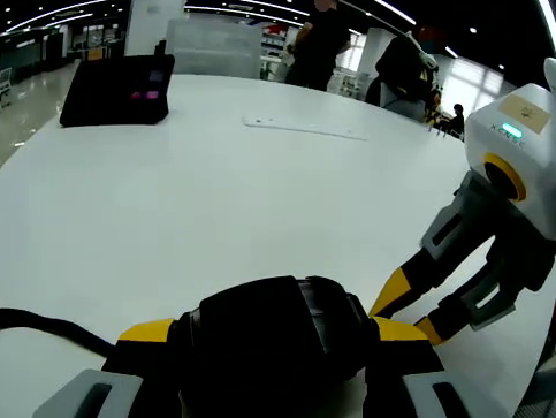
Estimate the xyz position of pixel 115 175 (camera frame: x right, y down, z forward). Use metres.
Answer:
(-0.199, -0.041, 0.249)

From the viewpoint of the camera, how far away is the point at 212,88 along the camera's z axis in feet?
2.27

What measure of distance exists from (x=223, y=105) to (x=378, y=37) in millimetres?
6428

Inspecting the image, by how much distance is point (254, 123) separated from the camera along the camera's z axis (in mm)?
470

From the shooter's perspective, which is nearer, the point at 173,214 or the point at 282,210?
the point at 173,214

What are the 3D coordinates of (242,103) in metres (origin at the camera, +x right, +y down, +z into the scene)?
(-0.094, -0.276, 0.590)

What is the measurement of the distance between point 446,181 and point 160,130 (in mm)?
645

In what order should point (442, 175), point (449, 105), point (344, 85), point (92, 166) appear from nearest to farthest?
point (92, 166)
point (442, 175)
point (344, 85)
point (449, 105)

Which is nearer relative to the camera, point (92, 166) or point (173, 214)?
point (173, 214)

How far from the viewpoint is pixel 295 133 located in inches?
18.91

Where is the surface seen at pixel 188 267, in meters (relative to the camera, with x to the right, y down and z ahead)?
(-0.071, 0.046, 0.180)

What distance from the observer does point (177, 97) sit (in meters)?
0.55

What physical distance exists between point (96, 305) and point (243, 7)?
6741 millimetres

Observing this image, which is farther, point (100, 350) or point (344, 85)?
point (344, 85)

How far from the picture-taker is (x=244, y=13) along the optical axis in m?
4.61

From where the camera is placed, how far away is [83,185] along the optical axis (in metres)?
0.22

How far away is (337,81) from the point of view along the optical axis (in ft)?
11.17

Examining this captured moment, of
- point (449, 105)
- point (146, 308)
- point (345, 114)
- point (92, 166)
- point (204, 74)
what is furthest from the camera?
point (449, 105)

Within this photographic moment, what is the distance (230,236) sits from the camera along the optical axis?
0.22 m

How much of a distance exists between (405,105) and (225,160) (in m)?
1.39

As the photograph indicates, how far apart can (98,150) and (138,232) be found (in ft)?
0.66

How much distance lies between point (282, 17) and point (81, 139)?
648.5cm

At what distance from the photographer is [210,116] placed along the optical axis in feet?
1.50
